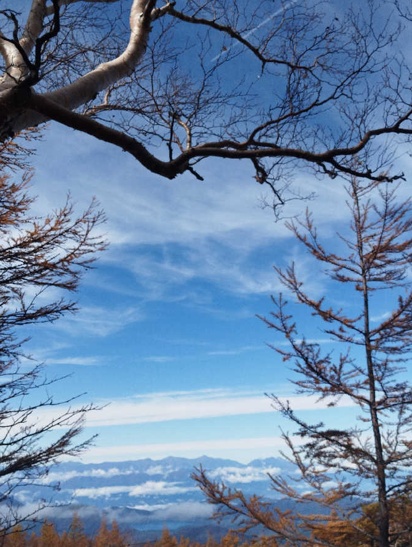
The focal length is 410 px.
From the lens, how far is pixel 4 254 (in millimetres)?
5294

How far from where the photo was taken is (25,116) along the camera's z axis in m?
2.66

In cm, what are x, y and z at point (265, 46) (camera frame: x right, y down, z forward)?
(71, -273, 480)

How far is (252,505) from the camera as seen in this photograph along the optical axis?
8586 millimetres

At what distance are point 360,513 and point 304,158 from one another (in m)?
7.62

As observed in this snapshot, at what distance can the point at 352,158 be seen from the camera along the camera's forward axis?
155 inches

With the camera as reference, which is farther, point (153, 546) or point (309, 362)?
point (153, 546)

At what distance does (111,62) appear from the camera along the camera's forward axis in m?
3.56

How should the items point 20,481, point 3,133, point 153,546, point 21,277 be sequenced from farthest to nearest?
1. point 153,546
2. point 21,277
3. point 20,481
4. point 3,133

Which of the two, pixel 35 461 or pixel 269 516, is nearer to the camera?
pixel 35 461

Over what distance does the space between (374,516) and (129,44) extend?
337 inches

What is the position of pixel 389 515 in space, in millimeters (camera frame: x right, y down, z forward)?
(3405, 4489, 8046)

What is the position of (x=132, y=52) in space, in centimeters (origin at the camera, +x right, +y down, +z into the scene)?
(-70, -211, 377)

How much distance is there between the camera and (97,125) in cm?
279

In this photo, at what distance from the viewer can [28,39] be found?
3.87 m

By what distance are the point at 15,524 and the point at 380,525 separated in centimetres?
698

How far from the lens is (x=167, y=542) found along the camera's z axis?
4612 centimetres

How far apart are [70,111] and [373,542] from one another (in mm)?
11144

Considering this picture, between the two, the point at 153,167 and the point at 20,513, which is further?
the point at 20,513

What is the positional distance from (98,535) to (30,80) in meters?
57.1

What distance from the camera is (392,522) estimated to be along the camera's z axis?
885 cm

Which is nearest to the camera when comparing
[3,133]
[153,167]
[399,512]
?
[3,133]

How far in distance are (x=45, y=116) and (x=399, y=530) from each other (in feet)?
30.7
